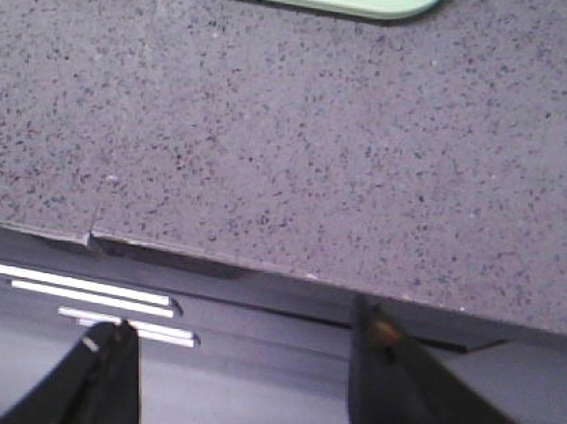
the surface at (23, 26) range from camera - 12in
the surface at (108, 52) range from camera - 12in
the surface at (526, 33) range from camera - 13in
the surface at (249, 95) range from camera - 12in
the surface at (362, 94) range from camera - 12in
